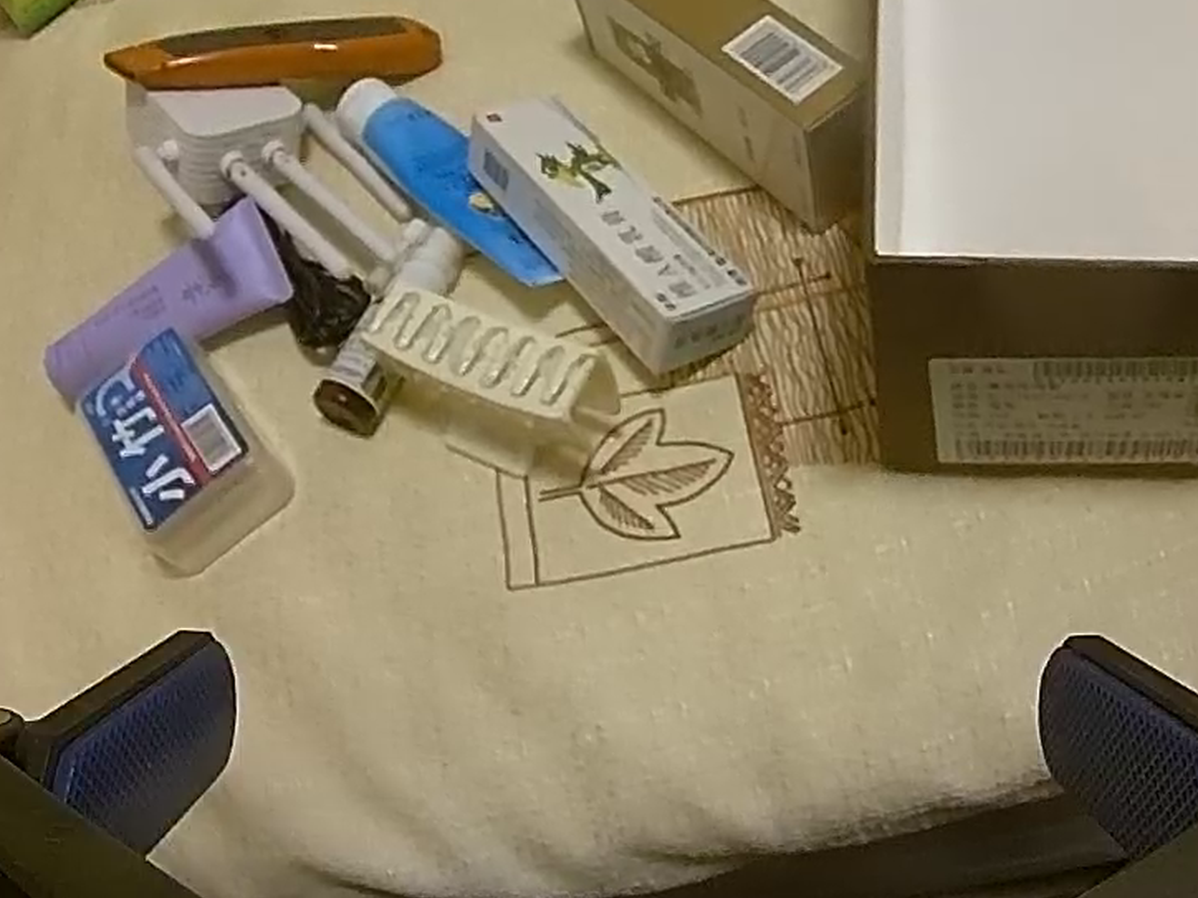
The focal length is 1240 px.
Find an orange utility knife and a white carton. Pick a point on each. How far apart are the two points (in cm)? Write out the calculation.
Orange utility knife: pixel (278, 53), depth ≈ 50.9 cm
White carton: pixel (613, 232), depth ≈ 42.6 cm
Offset across the image ≈ 17.0 cm
Depth offset = 50.9 − 42.6 = 8.3 cm
Straight-line distance = √(offset across the image² + depth offset²) = √(17.0² + 8.3²) = 18.9 cm
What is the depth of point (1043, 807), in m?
0.351
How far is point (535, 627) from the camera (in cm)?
39.6
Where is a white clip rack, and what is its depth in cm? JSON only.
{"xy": [497, 367], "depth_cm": 40.1}
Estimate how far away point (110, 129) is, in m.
0.572
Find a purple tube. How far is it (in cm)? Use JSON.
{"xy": [166, 310], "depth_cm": 46.8}
